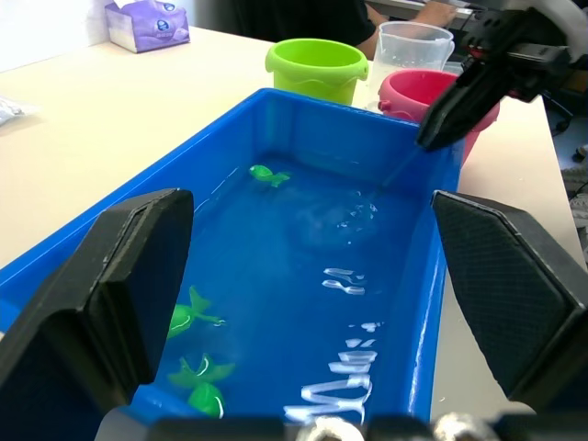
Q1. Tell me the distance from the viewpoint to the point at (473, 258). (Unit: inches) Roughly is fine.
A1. 3 in.

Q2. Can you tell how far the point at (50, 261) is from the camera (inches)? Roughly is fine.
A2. 7 in.

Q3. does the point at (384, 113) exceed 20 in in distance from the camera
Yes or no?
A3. No.

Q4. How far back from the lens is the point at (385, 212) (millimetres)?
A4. 314 mm.

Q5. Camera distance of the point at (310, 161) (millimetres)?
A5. 362 mm.

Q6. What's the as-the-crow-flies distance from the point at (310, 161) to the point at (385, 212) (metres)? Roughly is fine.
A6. 0.09 m.

